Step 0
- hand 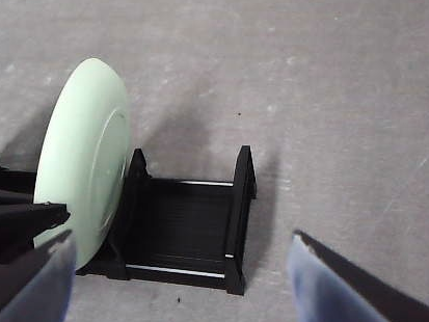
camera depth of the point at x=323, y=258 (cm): 11.2
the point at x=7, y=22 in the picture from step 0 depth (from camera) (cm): 78.2
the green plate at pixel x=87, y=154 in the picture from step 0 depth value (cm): 35.5
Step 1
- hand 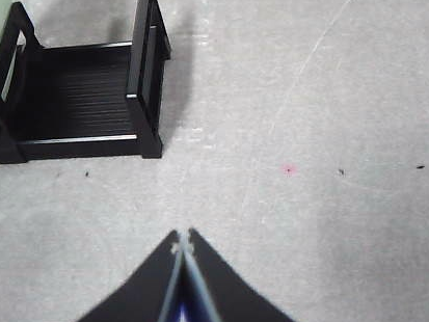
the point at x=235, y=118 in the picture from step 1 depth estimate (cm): 38.4
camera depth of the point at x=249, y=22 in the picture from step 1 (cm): 43.7
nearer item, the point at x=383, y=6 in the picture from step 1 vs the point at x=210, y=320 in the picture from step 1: point at x=210, y=320 in the picture from step 1
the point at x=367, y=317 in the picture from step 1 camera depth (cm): 29.7
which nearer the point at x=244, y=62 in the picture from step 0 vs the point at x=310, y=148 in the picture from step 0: point at x=310, y=148 in the picture from step 0
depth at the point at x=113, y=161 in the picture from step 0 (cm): 41.1
